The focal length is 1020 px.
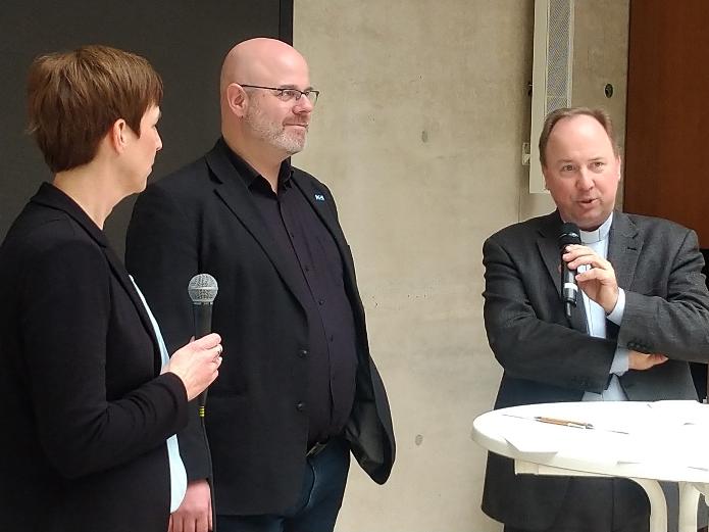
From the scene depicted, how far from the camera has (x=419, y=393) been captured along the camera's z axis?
466cm

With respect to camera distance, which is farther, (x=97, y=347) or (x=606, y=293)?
(x=606, y=293)

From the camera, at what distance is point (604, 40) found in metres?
5.26

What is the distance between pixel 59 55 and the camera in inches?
71.2

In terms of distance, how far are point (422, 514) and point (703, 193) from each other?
2.07 meters

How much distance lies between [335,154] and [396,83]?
47 centimetres

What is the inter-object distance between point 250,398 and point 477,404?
2656mm

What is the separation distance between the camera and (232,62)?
2.69 m

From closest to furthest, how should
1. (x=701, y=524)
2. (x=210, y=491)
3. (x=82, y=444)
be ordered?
(x=82, y=444) < (x=210, y=491) < (x=701, y=524)

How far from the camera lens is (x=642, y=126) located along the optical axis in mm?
5305

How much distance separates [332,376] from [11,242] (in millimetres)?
1034

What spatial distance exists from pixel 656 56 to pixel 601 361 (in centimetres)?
306

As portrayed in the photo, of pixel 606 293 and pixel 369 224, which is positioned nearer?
pixel 606 293

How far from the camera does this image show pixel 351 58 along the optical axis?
4332 millimetres

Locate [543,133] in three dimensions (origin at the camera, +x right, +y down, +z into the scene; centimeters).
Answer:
(56, -39, 302)

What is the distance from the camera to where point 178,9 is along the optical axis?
3.62 m

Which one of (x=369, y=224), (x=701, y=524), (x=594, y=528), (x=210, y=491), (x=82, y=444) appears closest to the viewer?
(x=82, y=444)

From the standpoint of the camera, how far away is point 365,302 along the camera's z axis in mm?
4414

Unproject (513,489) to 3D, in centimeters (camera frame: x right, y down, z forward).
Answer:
(42, 60, 272)

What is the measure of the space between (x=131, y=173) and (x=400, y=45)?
2.83m

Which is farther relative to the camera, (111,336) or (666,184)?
(666,184)

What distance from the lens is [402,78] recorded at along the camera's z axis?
4520mm

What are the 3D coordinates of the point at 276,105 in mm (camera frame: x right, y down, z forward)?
(-197, -407, 2602)
